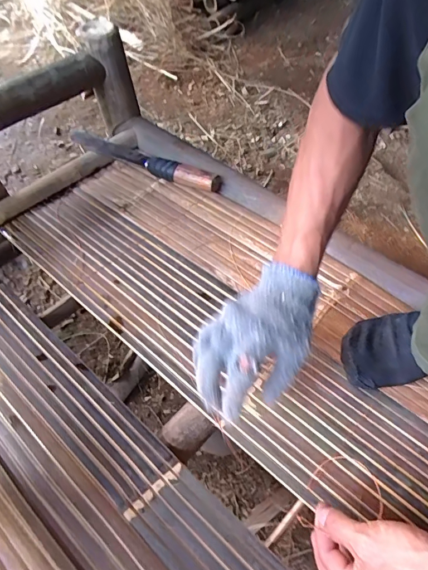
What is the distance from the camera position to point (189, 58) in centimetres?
164.5

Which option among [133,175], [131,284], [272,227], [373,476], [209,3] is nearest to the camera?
[373,476]

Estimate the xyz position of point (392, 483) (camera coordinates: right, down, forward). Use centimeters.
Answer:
(19.3, 21.4, 39.8)

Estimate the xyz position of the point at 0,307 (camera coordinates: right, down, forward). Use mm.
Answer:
(-302, 35, 582)

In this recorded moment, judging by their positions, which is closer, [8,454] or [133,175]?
[8,454]

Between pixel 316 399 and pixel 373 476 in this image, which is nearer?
pixel 373 476

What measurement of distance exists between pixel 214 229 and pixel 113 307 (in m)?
0.211

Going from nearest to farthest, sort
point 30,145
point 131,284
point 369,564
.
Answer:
point 369,564
point 131,284
point 30,145

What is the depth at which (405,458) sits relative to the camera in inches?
16.30

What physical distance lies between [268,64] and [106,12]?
2.237 feet

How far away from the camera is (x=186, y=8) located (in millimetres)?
1730

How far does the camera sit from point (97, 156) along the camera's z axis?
2.589 ft

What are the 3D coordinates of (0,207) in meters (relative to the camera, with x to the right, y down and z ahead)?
(-0.359, -0.128, 0.704)

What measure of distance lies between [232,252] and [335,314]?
0.612 ft

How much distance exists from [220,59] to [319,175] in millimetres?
1496

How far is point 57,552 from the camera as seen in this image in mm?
375

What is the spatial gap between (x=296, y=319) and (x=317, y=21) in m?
1.869

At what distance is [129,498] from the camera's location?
401 millimetres

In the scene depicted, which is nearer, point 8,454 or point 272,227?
point 8,454

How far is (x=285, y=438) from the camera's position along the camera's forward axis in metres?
0.434

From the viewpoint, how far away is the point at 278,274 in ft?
1.333

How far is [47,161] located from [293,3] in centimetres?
137.5

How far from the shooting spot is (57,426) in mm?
463
